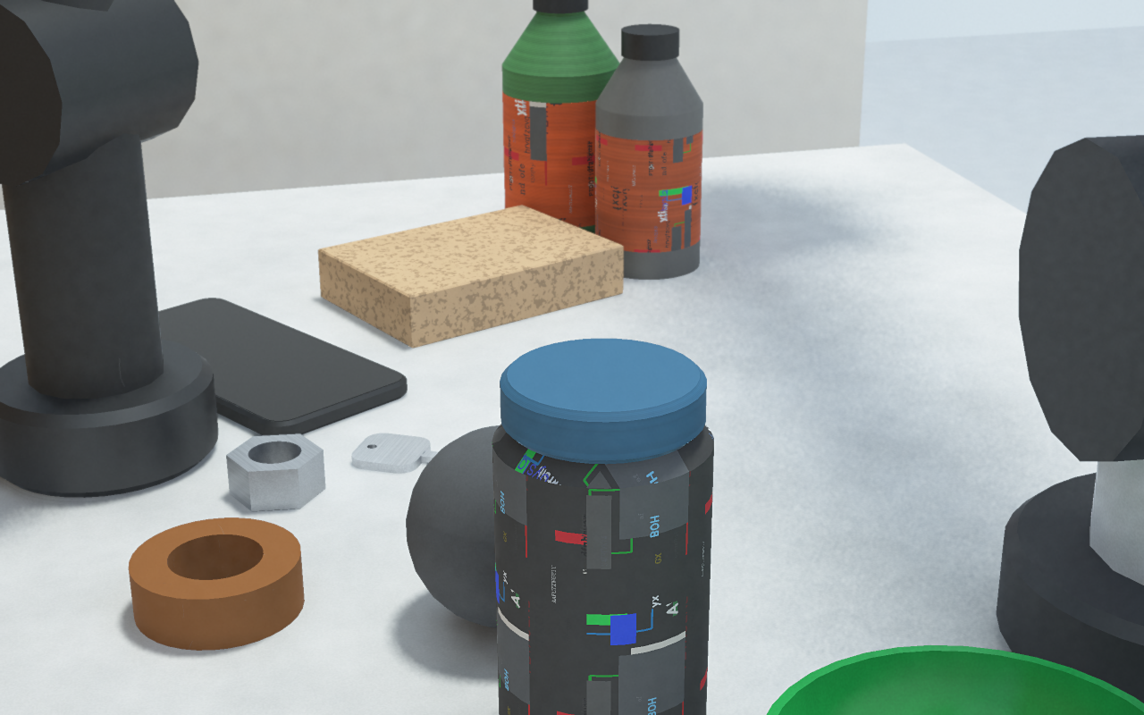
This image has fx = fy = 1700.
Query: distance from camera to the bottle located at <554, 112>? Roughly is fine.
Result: Approximately 90 cm.
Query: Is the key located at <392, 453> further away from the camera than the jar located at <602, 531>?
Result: Yes.
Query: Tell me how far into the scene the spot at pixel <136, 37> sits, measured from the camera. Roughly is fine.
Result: Approximately 62 cm.
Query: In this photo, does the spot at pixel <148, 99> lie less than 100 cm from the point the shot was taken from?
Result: Yes.
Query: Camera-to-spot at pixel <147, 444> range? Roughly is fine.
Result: Approximately 65 cm.
